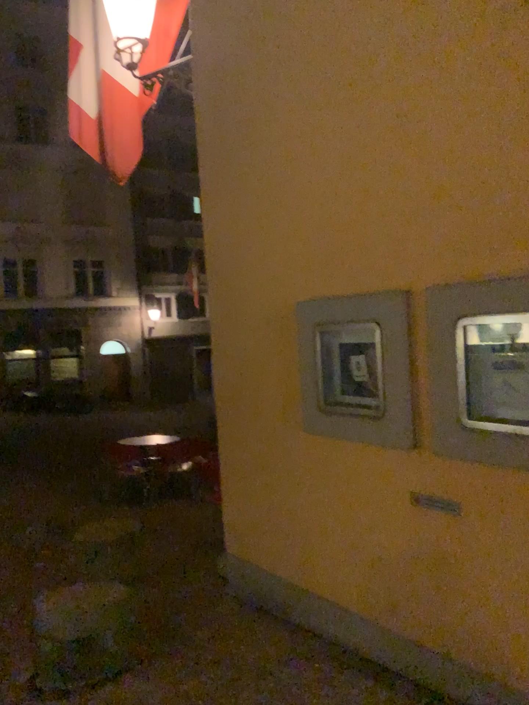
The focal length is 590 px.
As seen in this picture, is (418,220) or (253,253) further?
(253,253)

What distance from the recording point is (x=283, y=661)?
2.93m

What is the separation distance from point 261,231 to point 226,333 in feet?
2.32

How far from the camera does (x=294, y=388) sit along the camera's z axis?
3238 mm

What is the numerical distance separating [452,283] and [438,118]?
2.23 feet

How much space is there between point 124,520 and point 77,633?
1.68 metres

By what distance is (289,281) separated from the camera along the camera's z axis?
3219 mm

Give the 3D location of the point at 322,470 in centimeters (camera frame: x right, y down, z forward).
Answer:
(31, 67, 311)

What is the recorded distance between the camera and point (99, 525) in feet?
14.8

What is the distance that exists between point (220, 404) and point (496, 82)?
2427 mm

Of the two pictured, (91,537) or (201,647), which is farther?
(91,537)

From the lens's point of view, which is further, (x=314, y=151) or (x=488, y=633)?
(x=314, y=151)

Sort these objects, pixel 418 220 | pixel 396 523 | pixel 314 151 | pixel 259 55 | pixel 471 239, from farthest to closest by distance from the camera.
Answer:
1. pixel 259 55
2. pixel 314 151
3. pixel 396 523
4. pixel 418 220
5. pixel 471 239

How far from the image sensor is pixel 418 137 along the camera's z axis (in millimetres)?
2482

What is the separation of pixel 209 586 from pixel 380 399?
2156mm

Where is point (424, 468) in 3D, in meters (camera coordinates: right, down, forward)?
(0.70, 0.54, 2.56)

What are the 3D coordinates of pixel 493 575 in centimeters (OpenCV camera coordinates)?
(91, 92, 233)

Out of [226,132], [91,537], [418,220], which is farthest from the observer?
[91,537]

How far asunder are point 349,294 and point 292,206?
65 centimetres

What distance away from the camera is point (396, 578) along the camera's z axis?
8.99ft

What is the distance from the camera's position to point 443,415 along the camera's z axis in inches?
95.4

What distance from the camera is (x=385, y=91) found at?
261 centimetres

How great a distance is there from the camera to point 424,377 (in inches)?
97.8
